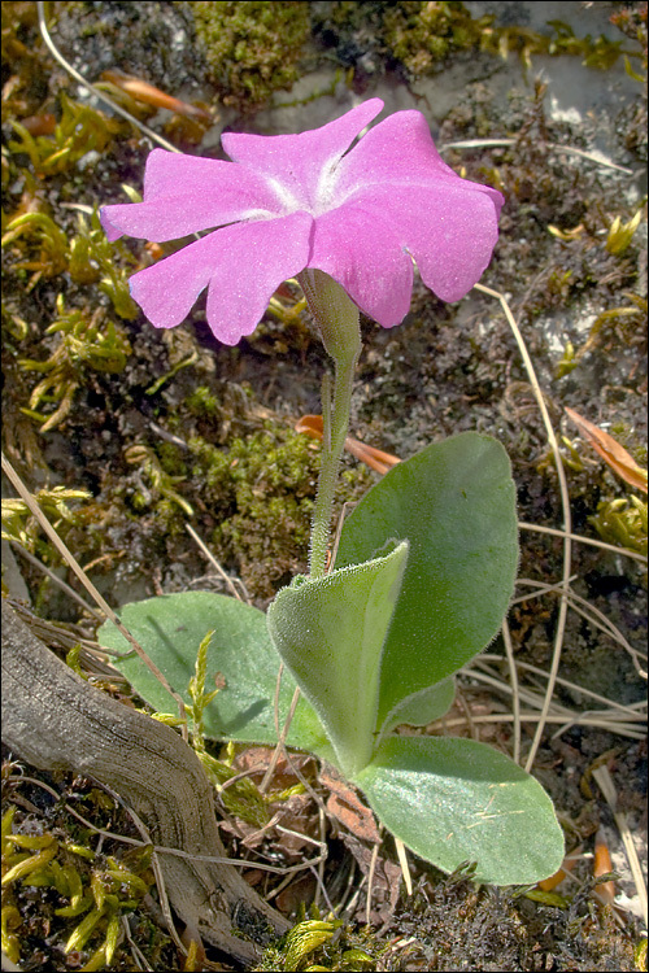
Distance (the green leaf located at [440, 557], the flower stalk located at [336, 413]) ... 17 mm
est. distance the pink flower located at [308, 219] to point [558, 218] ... 49 mm
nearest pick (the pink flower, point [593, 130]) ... The pink flower
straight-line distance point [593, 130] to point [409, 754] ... 65 mm
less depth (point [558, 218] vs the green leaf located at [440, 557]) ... The green leaf located at [440, 557]
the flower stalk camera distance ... 73 mm
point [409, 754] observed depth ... 84 mm
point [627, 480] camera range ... 99 mm
